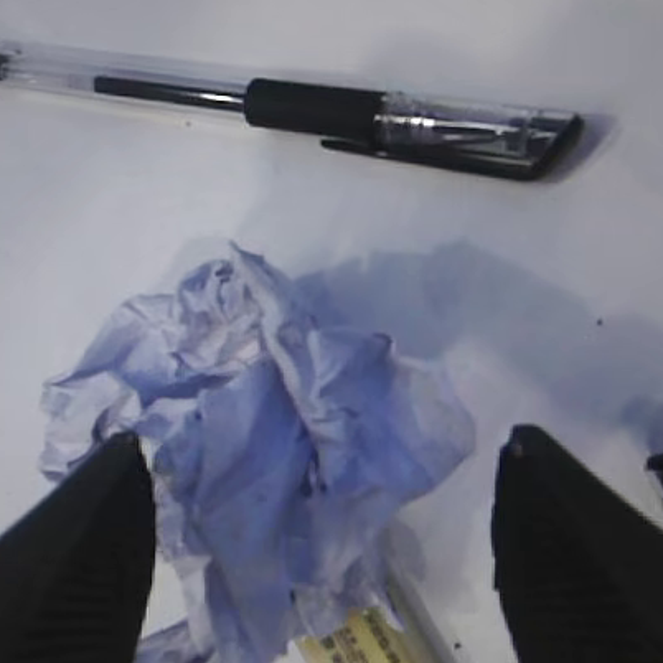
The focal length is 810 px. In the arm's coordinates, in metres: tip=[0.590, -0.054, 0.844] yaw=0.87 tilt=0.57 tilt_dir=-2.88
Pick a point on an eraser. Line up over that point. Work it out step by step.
Eraser: at (371, 660)
Going straight down, the gripper lands at: (339, 438)
Gap right in the image ≈ -0.005 m (as if seen from straight overhead; perspective puts the point's pixel right of the landing spot)
Gap up in the image ≈ -0.053 m
Image right, in the arm's axes = (cos(yaw), sin(yaw)) = (cos(0.87), sin(0.87)) = (0.645, 0.764)
Image up, in the arm's axes = (-sin(yaw), cos(yaw)) = (-0.764, 0.645)
Move = gap right × image right + gap up × image up = -0.005 × (0.645, 0.764) + (-0.053) × (-0.764, 0.645) = (0.037, -0.038) m
Goal = tip + move = (0.590, -0.054) + (0.037, -0.038) = (0.627, -0.092) m
Length of the move = √(0.037² + (-0.038)²) = 0.053 m
Already lined up (within 0.02 m)? 0.053 ≥ 0.02, so no
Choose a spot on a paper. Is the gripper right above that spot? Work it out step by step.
Paper: at (272, 427)
Going straight down, the gripper lands at: (339, 438)
Gap right in the image ≈ -0.011 m
Gap up in the image ≈ 0.001 m
Image right, in the arm's axes = (cos(yaw), sin(yaw)) = (cos(0.87), sin(0.87)) = (0.645, 0.764)
Image up, in the arm's axes = (-sin(yaw), cos(yaw)) = (-0.764, 0.645)
Move = gap right × image right + gap up × image up = -0.011 × (0.645, 0.764) + 0.001 × (-0.764, 0.645) = (-0.008, -0.008) m
Goal = tip + move = (0.590, -0.054) + (-0.008, -0.008) = (0.582, -0.062) m
Length of the move = √((-0.008)² + (-0.008)²) = 0.011 m
Lined up (within 0.02 m)? 0.011 < 0.02, so yes
